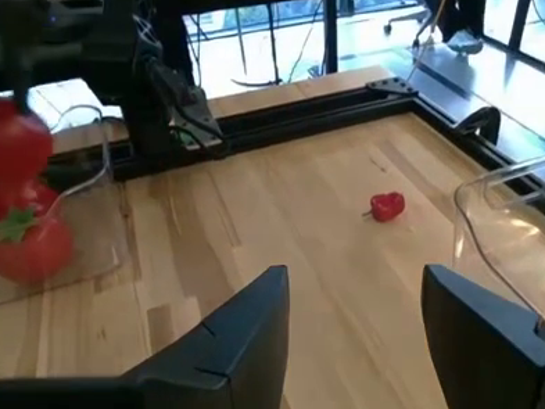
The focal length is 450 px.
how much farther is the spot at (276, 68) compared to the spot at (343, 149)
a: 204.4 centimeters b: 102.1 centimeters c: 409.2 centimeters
a: 204.4 centimeters
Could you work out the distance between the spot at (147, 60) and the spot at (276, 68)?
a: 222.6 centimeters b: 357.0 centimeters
a: 222.6 centimeters
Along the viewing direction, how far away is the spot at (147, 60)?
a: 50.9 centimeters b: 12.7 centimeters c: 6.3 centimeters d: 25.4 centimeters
a: 50.9 centimeters
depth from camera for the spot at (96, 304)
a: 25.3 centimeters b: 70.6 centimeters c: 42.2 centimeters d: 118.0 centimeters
c: 42.2 centimeters
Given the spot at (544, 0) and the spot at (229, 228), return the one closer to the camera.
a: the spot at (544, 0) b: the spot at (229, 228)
b: the spot at (229, 228)
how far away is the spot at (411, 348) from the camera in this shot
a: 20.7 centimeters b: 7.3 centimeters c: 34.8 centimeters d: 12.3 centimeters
c: 34.8 centimeters
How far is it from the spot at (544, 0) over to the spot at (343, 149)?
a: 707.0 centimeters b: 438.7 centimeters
b: 438.7 centimeters
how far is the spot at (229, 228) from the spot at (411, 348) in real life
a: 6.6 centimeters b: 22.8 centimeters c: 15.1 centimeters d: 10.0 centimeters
b: 22.8 centimeters
